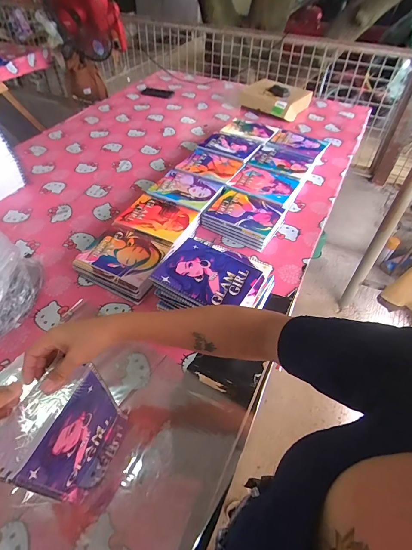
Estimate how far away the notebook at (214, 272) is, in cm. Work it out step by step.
Opposite edges: (163, 260), (243, 300)
Physical size ≈ 19.0 cm
Size in pixels = √((243 − 163)² + (300 − 260)²) = 89 px
Focal length ≈ 310 px
Distance from the camera = focal length × physical size / size in pixels = 310 × 19.0 / 89 = 66.2 cm
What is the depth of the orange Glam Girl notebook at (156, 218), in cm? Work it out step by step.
Opposite edges: (114, 223), (198, 213)
Physical size ≈ 24.4 cm
Size in pixels = √((198 − 114)² + (223 − 213)²) = 85 px
Distance from the camera = focal length × physical size / size in pixels = 310 × 24.4 / 85 = 89.0 cm
